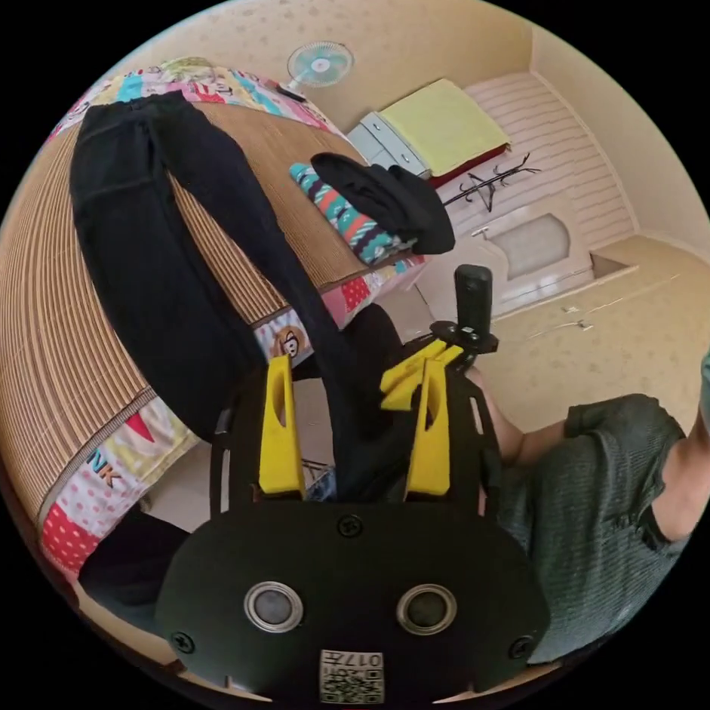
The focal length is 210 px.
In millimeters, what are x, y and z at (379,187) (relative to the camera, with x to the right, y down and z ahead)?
(60, -422, 439)

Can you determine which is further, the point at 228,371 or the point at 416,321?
the point at 416,321

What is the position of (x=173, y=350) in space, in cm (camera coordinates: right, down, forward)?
(-20.8, -0.7, 19.2)

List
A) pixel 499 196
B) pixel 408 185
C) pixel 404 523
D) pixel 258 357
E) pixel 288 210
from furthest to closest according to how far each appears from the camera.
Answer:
pixel 499 196 → pixel 408 185 → pixel 288 210 → pixel 258 357 → pixel 404 523

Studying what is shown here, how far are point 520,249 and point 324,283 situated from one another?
271.0 centimetres

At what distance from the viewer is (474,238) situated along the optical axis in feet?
6.780

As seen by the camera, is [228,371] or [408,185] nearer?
[228,371]

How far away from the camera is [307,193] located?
487mm

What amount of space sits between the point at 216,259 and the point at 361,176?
41.5 centimetres

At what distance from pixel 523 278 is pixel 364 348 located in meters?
2.683

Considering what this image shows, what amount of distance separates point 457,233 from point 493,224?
17.57 inches

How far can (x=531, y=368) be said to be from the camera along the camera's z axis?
0.919 m

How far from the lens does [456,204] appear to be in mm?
1927

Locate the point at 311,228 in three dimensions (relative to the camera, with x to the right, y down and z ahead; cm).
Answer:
(-10.8, -30.7, 46.4)

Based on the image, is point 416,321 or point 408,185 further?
point 416,321

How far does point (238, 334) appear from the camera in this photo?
0.255 m

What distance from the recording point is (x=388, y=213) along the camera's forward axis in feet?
1.526

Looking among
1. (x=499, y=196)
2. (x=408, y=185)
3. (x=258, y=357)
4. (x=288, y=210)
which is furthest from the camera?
(x=499, y=196)

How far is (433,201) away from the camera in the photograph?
708 millimetres

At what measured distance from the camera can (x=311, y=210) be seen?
49.3cm

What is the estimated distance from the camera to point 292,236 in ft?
1.326

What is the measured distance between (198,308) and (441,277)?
2.829 m

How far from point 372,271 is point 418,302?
7.578ft
